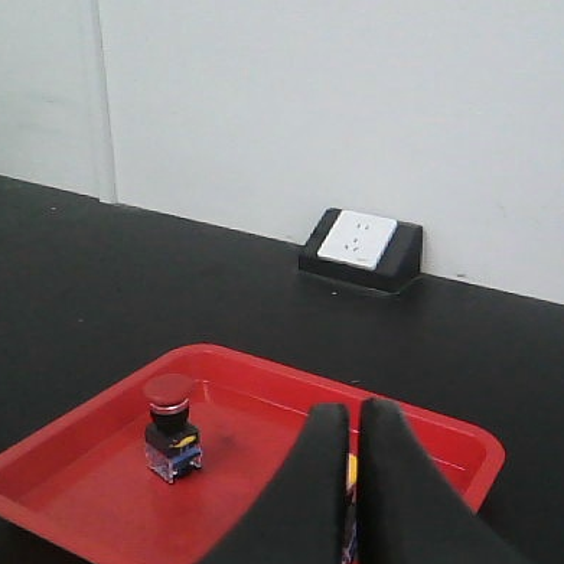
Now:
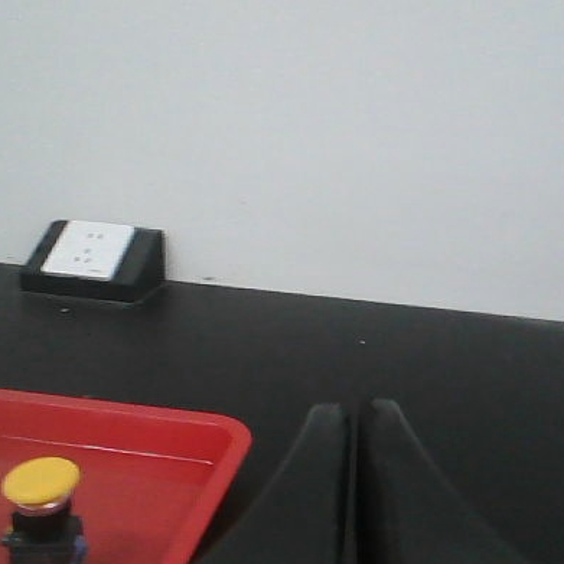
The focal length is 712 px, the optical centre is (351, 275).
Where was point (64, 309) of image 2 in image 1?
[333, 292]
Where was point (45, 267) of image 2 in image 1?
[320, 252]
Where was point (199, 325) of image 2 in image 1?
[452, 323]
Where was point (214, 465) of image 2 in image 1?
[468, 473]
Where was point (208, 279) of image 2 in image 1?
[460, 276]
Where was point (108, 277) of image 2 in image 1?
[373, 267]
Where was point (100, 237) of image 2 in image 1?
[367, 228]
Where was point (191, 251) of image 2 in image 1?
[445, 248]
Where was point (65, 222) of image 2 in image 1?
[338, 211]
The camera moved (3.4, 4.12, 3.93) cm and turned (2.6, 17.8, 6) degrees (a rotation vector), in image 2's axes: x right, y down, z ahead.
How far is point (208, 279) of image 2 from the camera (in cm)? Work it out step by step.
Match in image 1: (460, 276)
Lens distortion: small
Corrected for the turn = (460, 276) rotated by (-2.6, -17.8, -6) degrees = (239, 309)
Parallax in x = 239 - 208 = 31 px
Pixels from centre = 239 - 351 = -112 px
Depth = (focal length × move right - pixels from centre × move ahead) / parallax = (712 × 3.4 - (-112) × 3.93) / 31 = (2420.8 - (-440.16)) / 31 = 2860.96 / 31 = 92.3 cm
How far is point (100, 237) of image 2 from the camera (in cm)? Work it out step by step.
Match in image 1: (367, 228)
Lens distortion: small
Corrected for the turn = (367, 228) rotated by (-2.6, -17.8, -6) degrees = (137, 270)
Parallax in x = 137 - 100 = 37 px
Pixels from centre = 137 - 351 = -214 px
Depth = (focal length × move right - pixels from centre × move ahead) / parallax = (712 × 3.4 - (-214) × 3.93) / 37 = (2420.8 - (-841.02)) / 37 = 3261.82 / 37 = 88.2 cm
